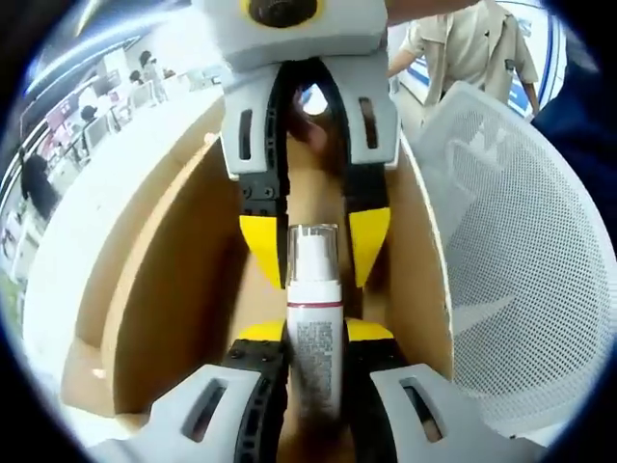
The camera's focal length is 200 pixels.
**How far away from the viewer does the open brown cardboard shoe box at (x=164, y=290) sit?
Options: 95mm | 145mm | 62mm**
95mm

**How much farther off is pixel (x=429, y=161) than pixel (x=376, y=91)?
Options: 195mm | 91mm | 418mm | 42mm**
195mm

**Looking at this photo, what's the depth of pixel (x=204, y=192)?
Options: 31mm | 136mm | 65mm | 286mm**
136mm

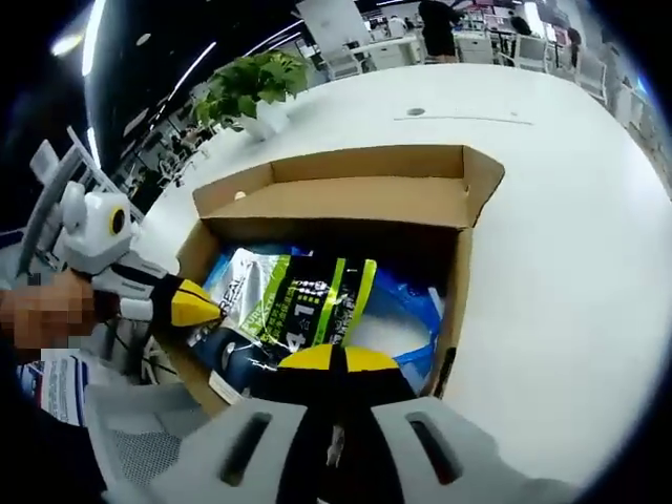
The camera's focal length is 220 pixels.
**How far away from the viewer does the potted green plant at (x=250, y=86) sit?
Options: 870mm | 450mm**
450mm

**How much farther off is pixel (x=210, y=208) than pixel (x=354, y=232)?
Options: 417mm | 115mm | 219mm | 795mm**
115mm

**Looking at this photo, what's the depth of pixel (x=508, y=357)?
Options: 53mm | 116mm | 78mm**
116mm

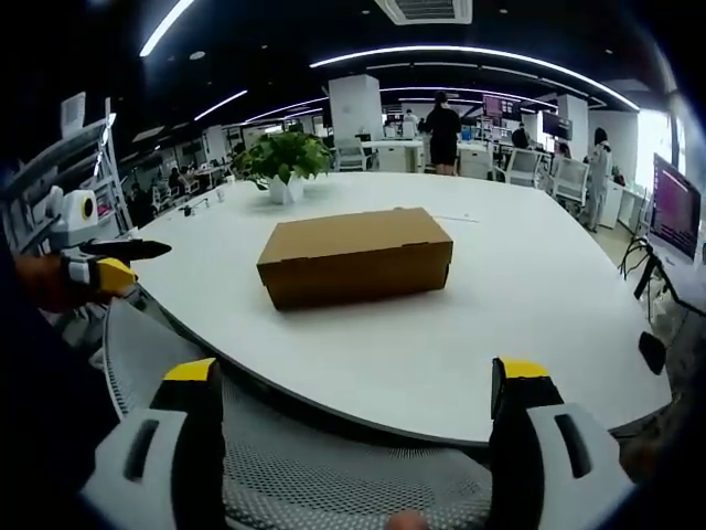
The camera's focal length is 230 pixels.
**How far away from the viewer does the white table at (x=441, y=342) sit?
Options: 1121mm | 281mm | 562mm**
281mm

**Looking at this photo, what's the depth of the brown cardboard shoe box at (x=355, y=254)?
Options: 328mm | 581mm | 1027mm | 186mm**
328mm

